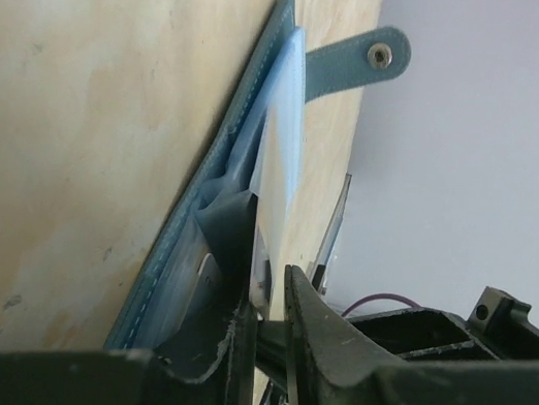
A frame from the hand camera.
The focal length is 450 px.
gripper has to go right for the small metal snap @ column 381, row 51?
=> yes
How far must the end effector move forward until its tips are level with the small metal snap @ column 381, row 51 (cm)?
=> ~6.2cm
